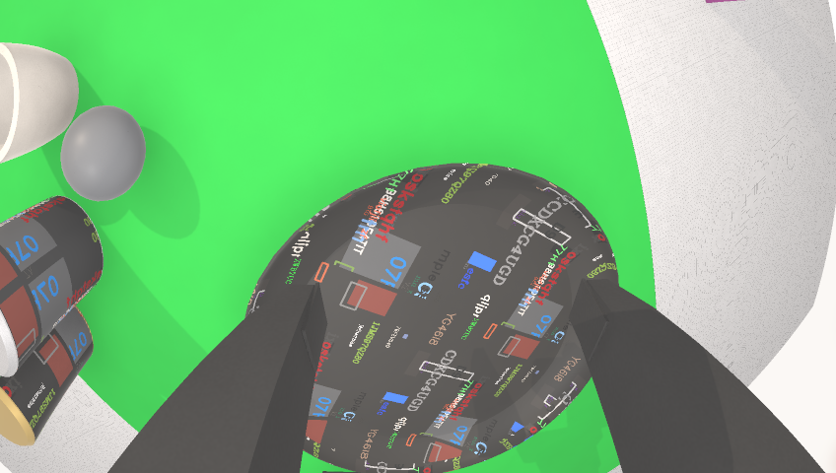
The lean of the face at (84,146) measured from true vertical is 68°.
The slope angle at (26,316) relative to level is 90°.
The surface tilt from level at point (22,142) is 89°.
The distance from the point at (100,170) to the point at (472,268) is 227 mm.
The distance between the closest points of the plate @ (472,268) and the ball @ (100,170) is 91 mm.
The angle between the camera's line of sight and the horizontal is 66°.
